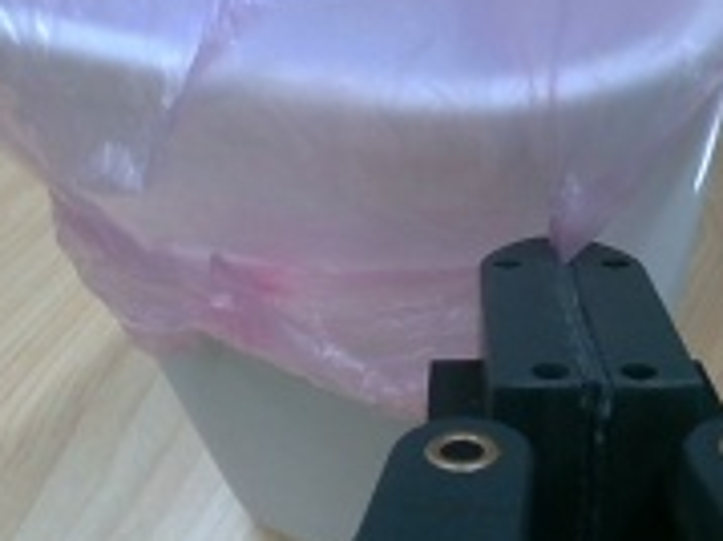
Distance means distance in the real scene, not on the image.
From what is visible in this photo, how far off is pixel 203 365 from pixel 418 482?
0.403 feet

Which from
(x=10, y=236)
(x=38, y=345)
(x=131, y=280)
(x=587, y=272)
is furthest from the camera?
(x=10, y=236)

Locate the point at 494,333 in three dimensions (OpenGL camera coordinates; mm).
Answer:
(14, -6, -88)

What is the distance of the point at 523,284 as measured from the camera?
0.321 feet

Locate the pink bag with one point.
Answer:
(296,123)

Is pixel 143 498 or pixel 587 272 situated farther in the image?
pixel 143 498

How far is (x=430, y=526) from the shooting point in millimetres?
65

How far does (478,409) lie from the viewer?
0.292 ft

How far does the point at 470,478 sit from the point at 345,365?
0.076 metres

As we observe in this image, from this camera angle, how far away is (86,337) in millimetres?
303

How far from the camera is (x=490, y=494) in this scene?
2.65 inches

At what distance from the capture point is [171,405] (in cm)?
27.5

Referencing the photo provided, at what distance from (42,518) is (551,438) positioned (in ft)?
0.688

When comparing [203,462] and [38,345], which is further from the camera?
[38,345]

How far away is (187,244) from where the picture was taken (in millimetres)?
145

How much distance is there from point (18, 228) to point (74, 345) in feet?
0.238

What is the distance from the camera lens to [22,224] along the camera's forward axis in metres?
0.352

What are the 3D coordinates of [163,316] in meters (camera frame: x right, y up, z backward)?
(-0.035, -0.009, -0.165)
